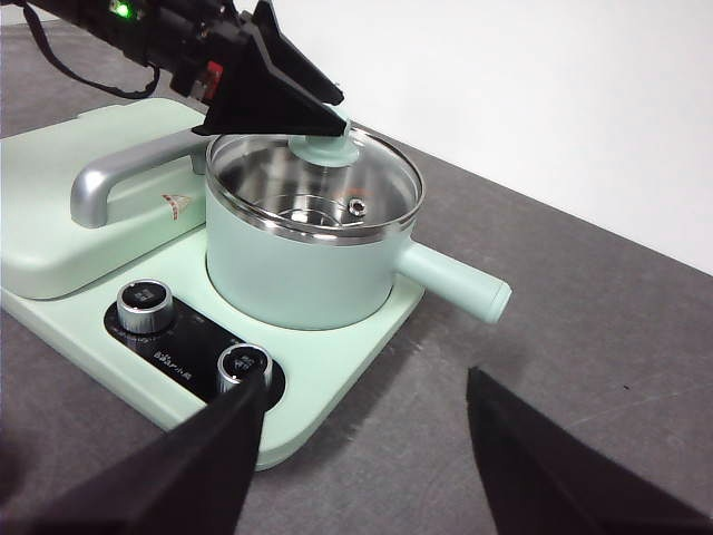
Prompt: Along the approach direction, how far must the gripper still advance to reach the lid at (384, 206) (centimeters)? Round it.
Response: 28 centimeters

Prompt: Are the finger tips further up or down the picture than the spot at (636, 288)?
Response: down

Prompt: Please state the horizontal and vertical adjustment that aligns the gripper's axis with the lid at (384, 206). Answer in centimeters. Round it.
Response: right 1 centimeter and down 3 centimeters

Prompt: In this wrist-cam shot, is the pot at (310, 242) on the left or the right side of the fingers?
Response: left

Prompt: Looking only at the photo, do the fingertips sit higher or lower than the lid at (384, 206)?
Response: lower

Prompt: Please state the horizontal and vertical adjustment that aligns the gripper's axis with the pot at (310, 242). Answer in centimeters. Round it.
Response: left 4 centimeters; down 3 centimeters

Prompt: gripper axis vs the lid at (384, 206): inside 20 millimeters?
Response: no

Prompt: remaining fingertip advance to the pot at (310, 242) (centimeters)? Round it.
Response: 20 centimeters

